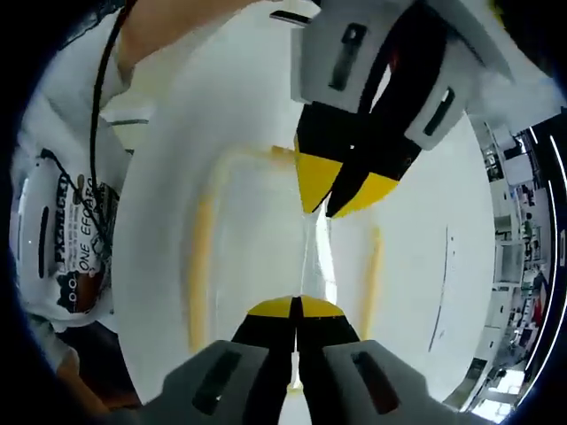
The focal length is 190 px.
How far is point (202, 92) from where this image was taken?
7.91 inches

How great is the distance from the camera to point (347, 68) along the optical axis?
0.046 m

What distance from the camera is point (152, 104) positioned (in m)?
0.177

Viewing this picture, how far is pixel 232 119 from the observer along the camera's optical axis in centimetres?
20.8

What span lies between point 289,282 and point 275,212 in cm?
8.0

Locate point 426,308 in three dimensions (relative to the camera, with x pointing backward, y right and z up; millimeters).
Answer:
(-260, 256, -179)

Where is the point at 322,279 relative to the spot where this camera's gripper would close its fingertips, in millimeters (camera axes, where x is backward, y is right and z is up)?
(-82, 22, -19)

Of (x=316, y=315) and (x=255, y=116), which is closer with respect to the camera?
(x=316, y=315)

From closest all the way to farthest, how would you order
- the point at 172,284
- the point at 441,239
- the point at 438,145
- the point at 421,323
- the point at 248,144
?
the point at 172,284 < the point at 248,144 < the point at 421,323 < the point at 441,239 < the point at 438,145

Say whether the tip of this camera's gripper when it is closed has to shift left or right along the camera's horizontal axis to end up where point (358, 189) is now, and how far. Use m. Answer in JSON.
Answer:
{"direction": "right", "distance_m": 0.021}

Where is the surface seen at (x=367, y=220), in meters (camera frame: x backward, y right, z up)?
(-0.241, 0.100, -0.005)

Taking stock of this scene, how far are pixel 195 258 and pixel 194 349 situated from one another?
11.3cm

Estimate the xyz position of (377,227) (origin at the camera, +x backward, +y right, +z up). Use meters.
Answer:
(-0.245, 0.119, -0.016)

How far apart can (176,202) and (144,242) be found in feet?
0.200

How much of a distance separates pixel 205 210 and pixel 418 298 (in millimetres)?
359

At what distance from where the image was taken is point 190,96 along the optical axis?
195 millimetres

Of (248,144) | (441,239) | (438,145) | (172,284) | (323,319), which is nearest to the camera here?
(323,319)

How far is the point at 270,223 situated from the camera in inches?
8.00

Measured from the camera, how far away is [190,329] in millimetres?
158

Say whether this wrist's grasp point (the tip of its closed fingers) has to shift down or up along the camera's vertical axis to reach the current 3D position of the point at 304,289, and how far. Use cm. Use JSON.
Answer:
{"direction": "down", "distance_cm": 2.9}

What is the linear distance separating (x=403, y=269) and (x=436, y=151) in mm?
314

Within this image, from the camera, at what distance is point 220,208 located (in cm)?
19.0

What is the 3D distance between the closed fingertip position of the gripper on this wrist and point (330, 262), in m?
0.093

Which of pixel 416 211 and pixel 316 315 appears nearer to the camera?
pixel 316 315

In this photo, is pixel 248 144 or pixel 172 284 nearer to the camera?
pixel 172 284

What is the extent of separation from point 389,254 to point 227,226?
0.222m

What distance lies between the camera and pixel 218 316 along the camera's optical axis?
171mm
